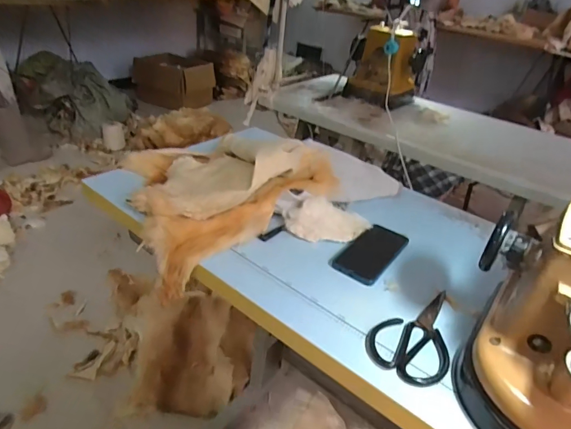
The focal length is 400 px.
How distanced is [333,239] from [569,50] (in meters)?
2.118

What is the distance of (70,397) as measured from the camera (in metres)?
1.169

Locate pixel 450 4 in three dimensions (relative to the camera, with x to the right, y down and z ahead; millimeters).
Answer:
(994, -1260, 2433)

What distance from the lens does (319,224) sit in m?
0.748

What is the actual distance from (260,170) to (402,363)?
1.196 feet

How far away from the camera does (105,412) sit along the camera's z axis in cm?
112.5

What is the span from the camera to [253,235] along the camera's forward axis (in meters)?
0.717

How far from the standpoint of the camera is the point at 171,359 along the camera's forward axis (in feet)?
3.894

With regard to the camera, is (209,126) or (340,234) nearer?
(340,234)

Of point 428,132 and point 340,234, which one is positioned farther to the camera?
point 428,132

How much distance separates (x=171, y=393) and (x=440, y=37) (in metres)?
2.548

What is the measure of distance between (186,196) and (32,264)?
1.286m

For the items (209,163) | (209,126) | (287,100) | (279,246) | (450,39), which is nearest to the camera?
(279,246)

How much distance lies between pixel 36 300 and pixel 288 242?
1.334m

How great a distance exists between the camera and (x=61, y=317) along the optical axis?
1404 millimetres

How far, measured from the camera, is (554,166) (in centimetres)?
122.4

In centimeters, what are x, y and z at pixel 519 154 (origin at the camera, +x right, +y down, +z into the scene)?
(73.1, -18.5, 125.9)

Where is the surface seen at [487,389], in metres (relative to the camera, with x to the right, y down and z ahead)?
(0.229, 0.198, 0.458)

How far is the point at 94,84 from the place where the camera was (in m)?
2.513

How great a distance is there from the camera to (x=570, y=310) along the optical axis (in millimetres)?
402

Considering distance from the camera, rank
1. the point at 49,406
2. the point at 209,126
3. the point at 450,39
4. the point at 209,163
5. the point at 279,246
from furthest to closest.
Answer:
the point at 450,39
the point at 209,126
the point at 49,406
the point at 209,163
the point at 279,246

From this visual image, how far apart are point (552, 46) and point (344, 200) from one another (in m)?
1.990

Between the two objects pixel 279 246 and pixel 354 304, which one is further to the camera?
pixel 279 246
